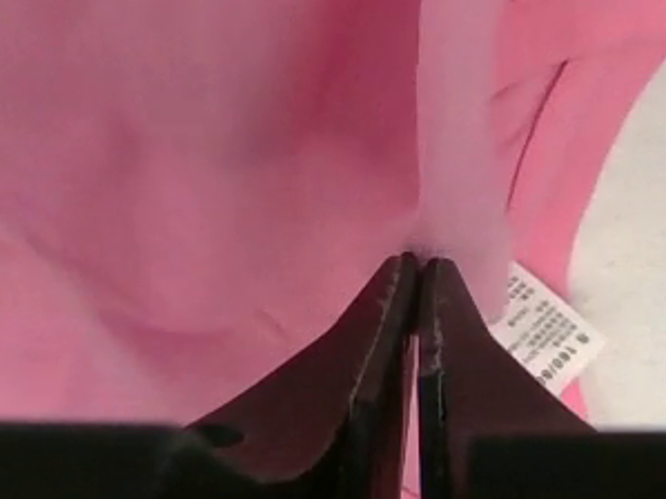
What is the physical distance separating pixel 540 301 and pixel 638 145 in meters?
0.05

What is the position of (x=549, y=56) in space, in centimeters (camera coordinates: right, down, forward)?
(5.2, -4.7, 20.4)

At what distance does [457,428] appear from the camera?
8.0 centimetres

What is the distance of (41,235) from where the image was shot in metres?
0.22

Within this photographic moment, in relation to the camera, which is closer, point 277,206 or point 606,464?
point 606,464

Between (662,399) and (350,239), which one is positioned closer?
(350,239)

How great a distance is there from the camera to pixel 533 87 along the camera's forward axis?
21.6cm

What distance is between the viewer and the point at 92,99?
8.23 inches

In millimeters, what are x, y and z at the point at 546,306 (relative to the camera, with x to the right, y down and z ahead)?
(58, 15, 235)

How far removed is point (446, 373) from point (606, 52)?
0.14 meters

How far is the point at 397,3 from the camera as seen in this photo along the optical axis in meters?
0.20

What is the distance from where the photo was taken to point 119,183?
0.22m

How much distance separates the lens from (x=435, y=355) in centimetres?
10.1

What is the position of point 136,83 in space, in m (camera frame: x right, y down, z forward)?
(-0.045, -0.039, 0.209)

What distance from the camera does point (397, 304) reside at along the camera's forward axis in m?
0.12

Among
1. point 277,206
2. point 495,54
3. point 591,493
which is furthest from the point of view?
point 277,206

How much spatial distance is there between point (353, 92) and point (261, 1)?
0.03m

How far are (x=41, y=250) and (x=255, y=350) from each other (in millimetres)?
60

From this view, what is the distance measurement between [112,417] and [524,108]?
140 millimetres

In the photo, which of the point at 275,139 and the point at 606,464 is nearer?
the point at 606,464

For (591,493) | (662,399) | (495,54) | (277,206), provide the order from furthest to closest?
(662,399) → (277,206) → (495,54) → (591,493)

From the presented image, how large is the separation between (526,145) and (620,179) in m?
0.03

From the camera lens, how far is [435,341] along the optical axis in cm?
10.6
